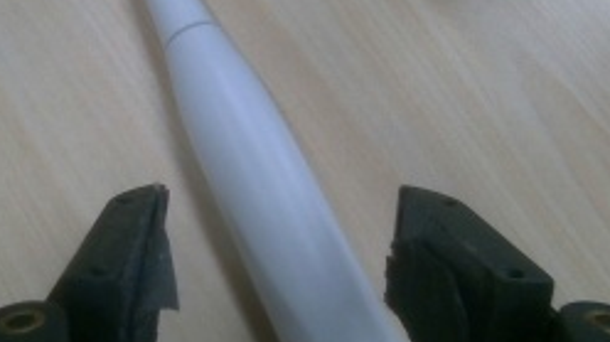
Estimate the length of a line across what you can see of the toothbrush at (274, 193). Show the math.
True size ≈ 2.5 cm
Edge pixels: (225, 218), (313, 175)
Apparent size = √((313 - 225)² + (218 - 175)²) = 98 px
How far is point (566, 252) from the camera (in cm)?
15.8
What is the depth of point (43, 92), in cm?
14.7
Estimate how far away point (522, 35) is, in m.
0.179
